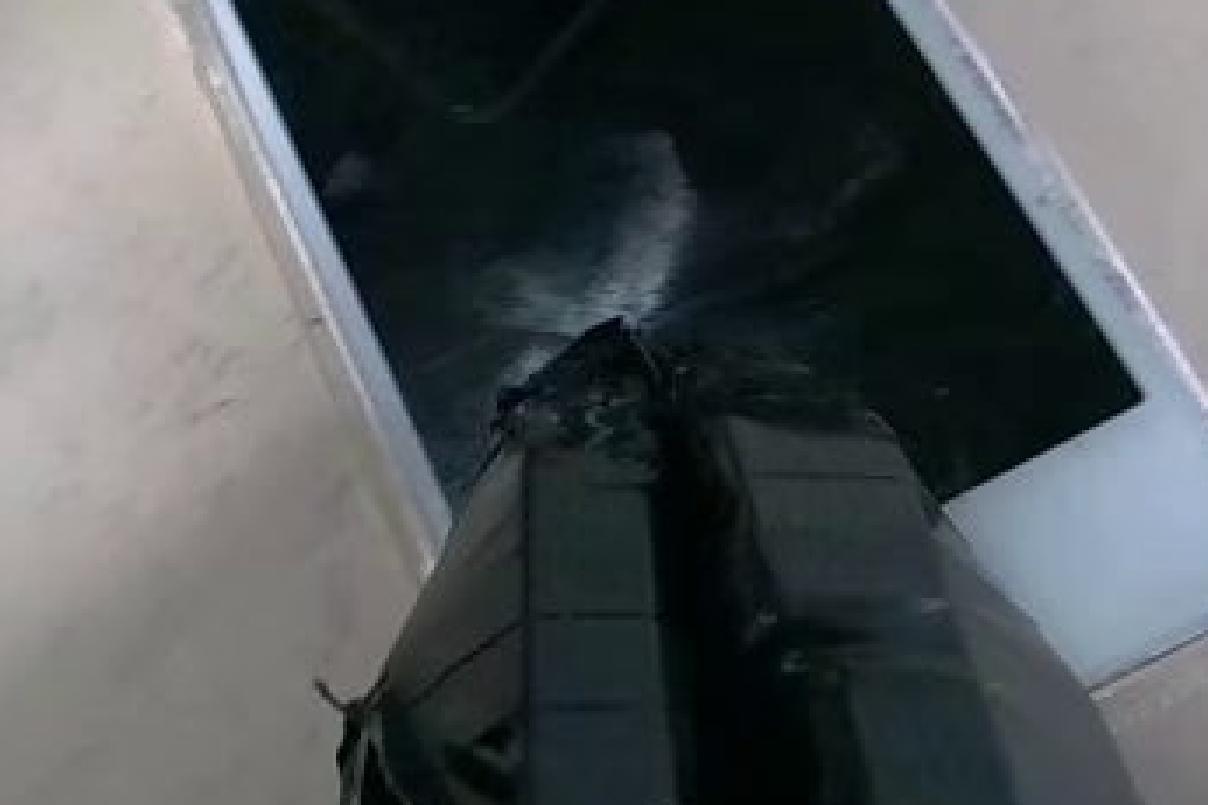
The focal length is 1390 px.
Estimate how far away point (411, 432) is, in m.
0.11
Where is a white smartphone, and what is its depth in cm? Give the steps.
Location: (625, 64)
Edge pixels: (366, 409), (949, 21)
Span in the image = sqrt((949 - 366)^2 + (409 - 21)^2) = 700 px
Real span ≈ 5.7 cm
Depth = focal length * real span / span in the image = 1390 * 5.7 / 700 = 11.3 cm
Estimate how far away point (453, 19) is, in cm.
11.9
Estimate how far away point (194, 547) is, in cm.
11.3
